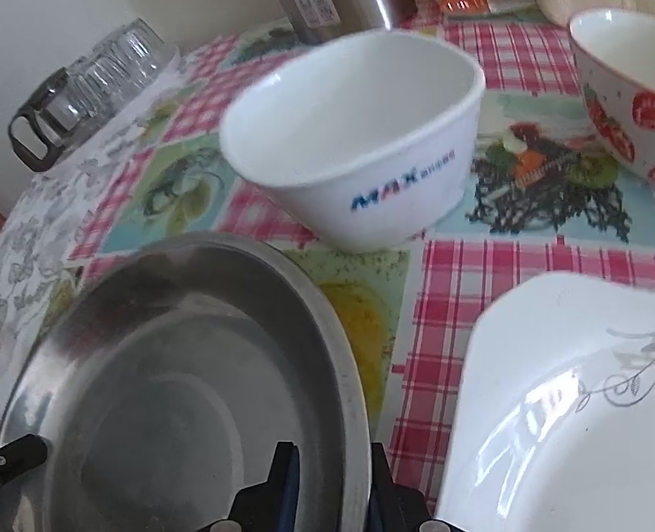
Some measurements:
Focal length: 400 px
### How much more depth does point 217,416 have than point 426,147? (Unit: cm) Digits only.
2.5

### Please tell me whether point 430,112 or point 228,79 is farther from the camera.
point 228,79

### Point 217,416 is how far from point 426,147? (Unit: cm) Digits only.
13.4

